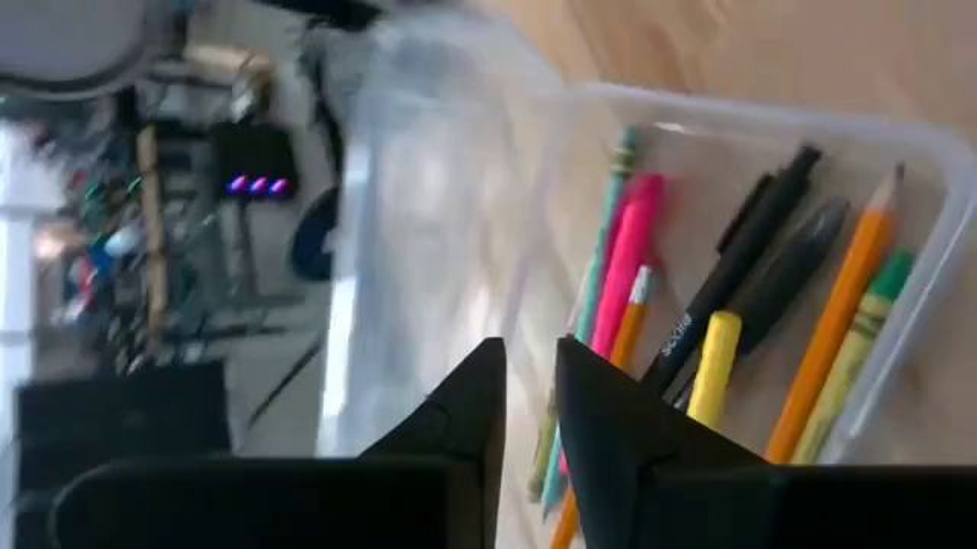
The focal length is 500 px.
Input: How far away along the pointing direction is the orange pencil near 877,223 from the gripper fingertips?
[A] 3.4 cm
[B] 6.3 cm
Output: A
Input: State whether the orange pencil near 877,223 appears left or right of the gripper.
[A] left
[B] right
Output: B
Input: What two moves in the plane normal to the approach direction would put the TCP in line with the yellow-green crayon near 880,296?
[A] 9.3 cm left and 0.6 cm up
[B] 9.3 cm right and 0.6 cm up
Output: B
Input: Is the yellow-green crayon near 880,296 beyond where the jaws end up after a 1.3 cm advance along their pointing direction?
[A] No
[B] Yes
Output: B
